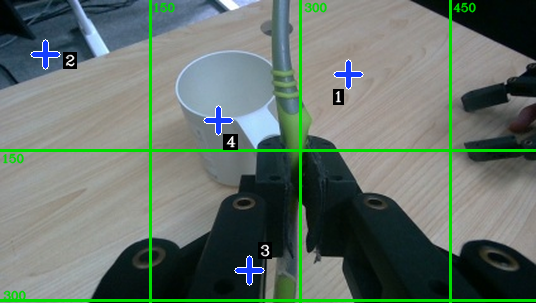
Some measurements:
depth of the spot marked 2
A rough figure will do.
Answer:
about 1321mm
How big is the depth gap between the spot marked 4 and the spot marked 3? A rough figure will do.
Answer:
about 126mm
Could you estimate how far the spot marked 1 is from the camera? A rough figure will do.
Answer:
about 359mm
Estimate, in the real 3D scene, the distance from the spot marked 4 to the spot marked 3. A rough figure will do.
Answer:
about 136mm
